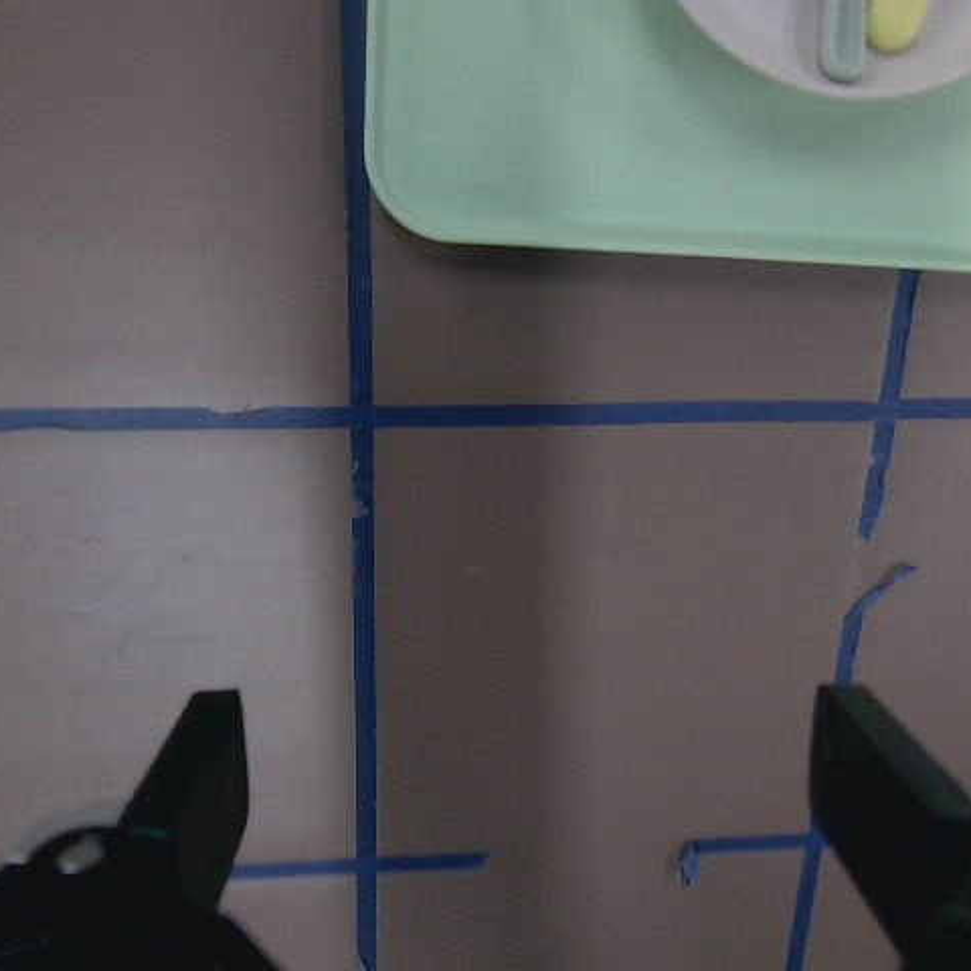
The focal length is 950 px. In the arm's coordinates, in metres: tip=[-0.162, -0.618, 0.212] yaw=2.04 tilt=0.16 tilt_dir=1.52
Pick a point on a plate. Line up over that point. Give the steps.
Plate: pixel (771, 35)
Going straight down, the gripper lands at: (413, 408)
Gap right in the image ~ 0.142 m
Gap up in the image ~ 0.142 m
Image right, in the arm's axes = (cos(yaw), sin(yaw)) = (cos(2.04), sin(2.04)) = (-0.452, 0.892)
Image up, in the arm's axes = (-sin(yaw), cos(yaw)) = (-0.892, -0.452)
Move = gap right * image right + gap up * image up = 0.142 * (-0.452, 0.892) + 0.142 * (-0.892, -0.452) = (-0.191, 0.062) m
Target = tip + move = (-0.162, -0.618) + (-0.191, 0.062) = (-0.353, -0.556) m
Length of the move = sqrt((-0.191)**2 + 0.062**2) = 0.201 m
Lined up before moving (within 0.02 m)? 0.201 >= 0.02, so no
